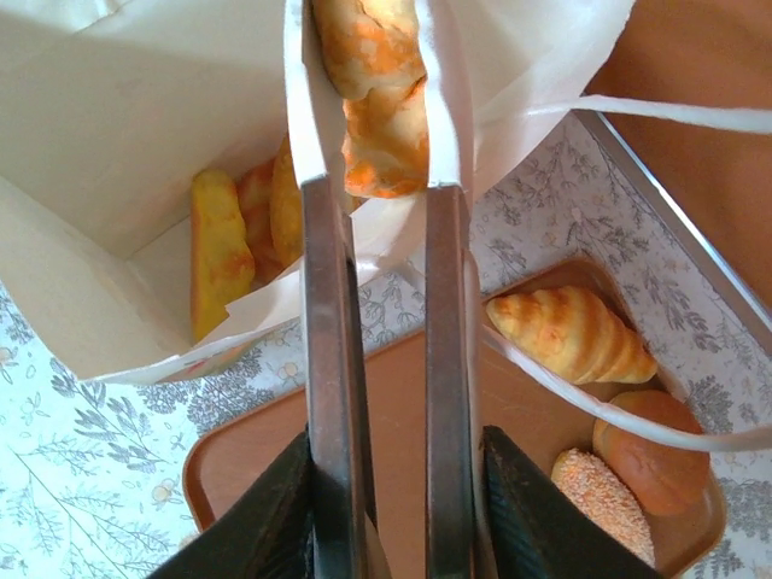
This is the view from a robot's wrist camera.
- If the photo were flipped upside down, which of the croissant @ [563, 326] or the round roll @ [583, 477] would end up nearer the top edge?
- The round roll.
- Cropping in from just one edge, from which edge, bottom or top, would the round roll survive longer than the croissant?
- Top.
